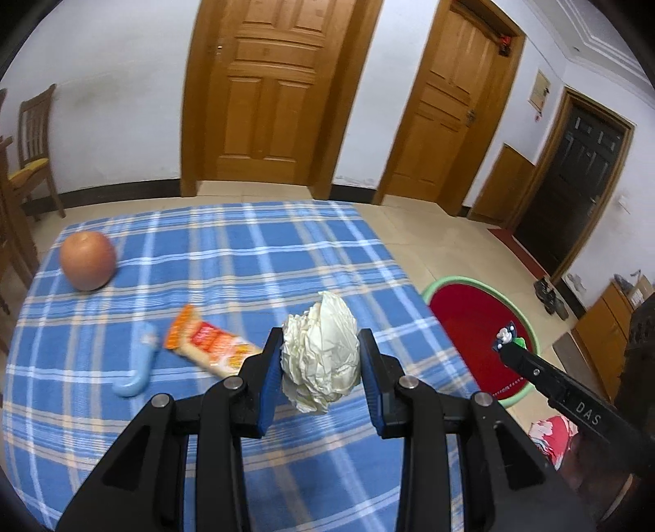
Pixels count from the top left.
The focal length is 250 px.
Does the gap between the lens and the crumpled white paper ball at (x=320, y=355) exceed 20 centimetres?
no
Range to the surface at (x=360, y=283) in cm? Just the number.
30.8
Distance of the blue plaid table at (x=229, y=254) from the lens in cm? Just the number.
29.4
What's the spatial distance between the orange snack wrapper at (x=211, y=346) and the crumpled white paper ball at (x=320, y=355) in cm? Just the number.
13.3
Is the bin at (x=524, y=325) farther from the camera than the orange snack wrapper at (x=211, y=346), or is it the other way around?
bin
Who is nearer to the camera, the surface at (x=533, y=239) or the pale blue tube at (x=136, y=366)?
pale blue tube at (x=136, y=366)
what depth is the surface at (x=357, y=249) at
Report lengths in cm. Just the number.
35.8
